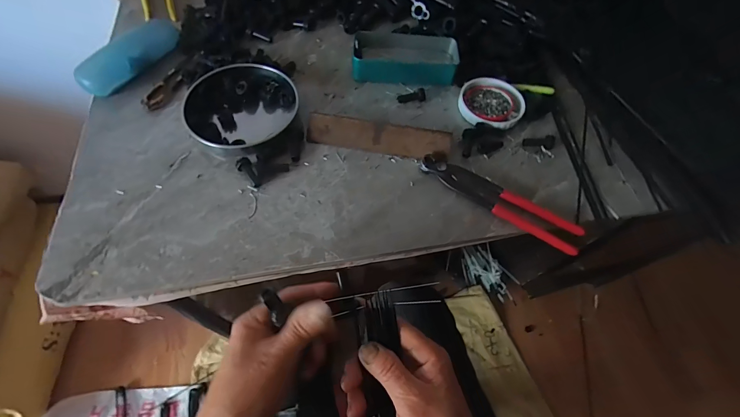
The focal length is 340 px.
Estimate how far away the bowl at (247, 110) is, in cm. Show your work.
Edge pixels: (182, 108), (298, 108)
Real size across the view ≈ 15.2 cm
Size in the image = 298 - 182 = 116 px
Depth = focal length · real size / size in the image = 340 · 15.2 / 116 = 44.6 cm
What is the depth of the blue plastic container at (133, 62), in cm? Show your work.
Edge pixels: (82, 88), (173, 24)
Real size across the view ≈ 15.6 cm
Size in the image = √((173 - 82)² + (88 - 24)²) = 111 px
Depth = focal length · real size / size in the image = 340 · 15.6 / 111 = 47.8 cm
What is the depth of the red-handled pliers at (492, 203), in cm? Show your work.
Edge pixels: (419, 165), (577, 248)
Real size across the view ≈ 20.9 cm
Size in the image = √((577 - 419)² + (248 - 165)²) = 178 px
Depth = focal length · real size / size in the image = 340 · 20.9 / 178 = 39.9 cm
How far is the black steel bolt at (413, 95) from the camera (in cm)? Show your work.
Edge pixels: (397, 101), (425, 91)
Real size across the view ≈ 4.2 cm
Size in the image = √((425 - 397)² + (101 - 91)²) = 30 px
Depth = focal length · real size / size in the image = 340 · 4.2 / 30 = 47.6 cm
